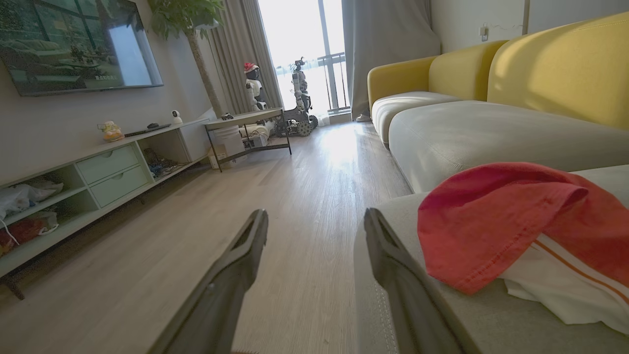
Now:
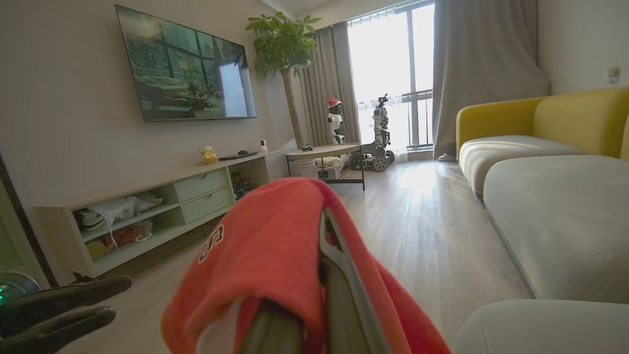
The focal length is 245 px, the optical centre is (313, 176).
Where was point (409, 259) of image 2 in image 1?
[331, 204]
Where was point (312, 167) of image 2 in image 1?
[236, 136]
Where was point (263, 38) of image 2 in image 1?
out of view
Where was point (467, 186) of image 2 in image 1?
[379, 140]
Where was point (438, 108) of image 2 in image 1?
[351, 71]
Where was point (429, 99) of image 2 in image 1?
[343, 62]
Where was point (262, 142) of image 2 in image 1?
[175, 114]
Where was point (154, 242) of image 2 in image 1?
[63, 232]
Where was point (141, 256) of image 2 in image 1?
[48, 253]
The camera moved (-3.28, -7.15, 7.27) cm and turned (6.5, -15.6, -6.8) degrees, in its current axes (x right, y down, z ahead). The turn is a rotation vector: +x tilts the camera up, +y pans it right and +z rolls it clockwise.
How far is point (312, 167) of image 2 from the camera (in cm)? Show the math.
Match in image 1: (236, 136)
Lens distortion: small
Corrected for the turn = (236, 136) rotated by (-6.5, 15.6, 6.8) degrees = (309, 161)
Parallax in y = 161 - 167 = -6 px, too small to triangulate
Depth by eye: about 253.4 cm
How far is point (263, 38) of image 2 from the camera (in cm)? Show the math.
Match in image 1: out of view, so can't triangulate
Depth by eye: about 278.1 cm
